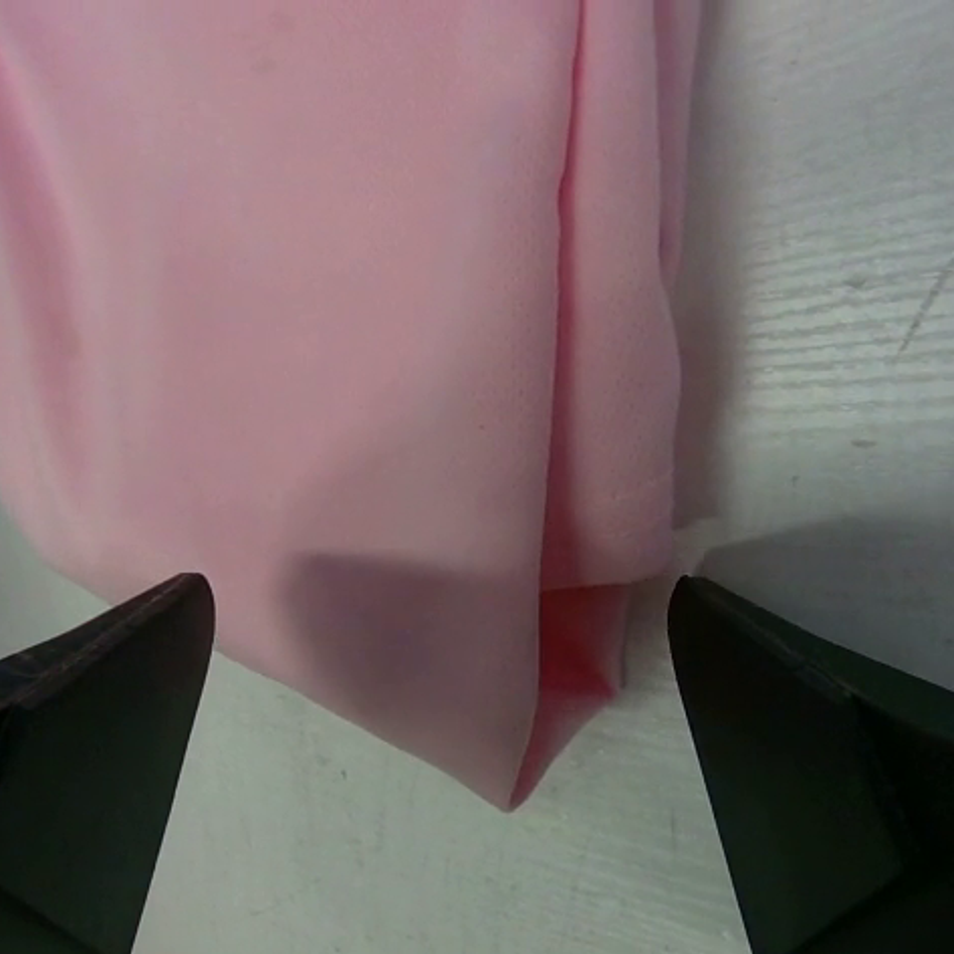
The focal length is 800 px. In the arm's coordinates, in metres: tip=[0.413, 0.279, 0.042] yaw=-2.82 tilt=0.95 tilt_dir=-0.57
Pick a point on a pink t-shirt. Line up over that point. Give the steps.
Pink t-shirt: pixel (307, 303)
Spot straight below the gripper: (425, 581)
Error right in the picture ~ -0.035 m
Error up in the picture ~ 0.052 m
Picture right, in the arm's axes = (cos(yaw), sin(yaw)) = (cos(-2.82), sin(-2.82)) = (-0.949, -0.316)
Picture up, in the arm's axes = (-sin(yaw), cos(yaw)) = (0.316, -0.949)
Move = error right * picture right + error up * picture up = -0.035 * (-0.949, -0.316) + 0.052 * (0.316, -0.949) = (0.050, -0.038) m
Goal = tip + move = (0.413, 0.279) + (0.050, -0.038) = (0.463, 0.241) m
Distance to move = sqrt(0.050**2 + (-0.038)**2) = 0.063 m
Lined up already (within 0.02 m)? 0.063 >= 0.02, so no
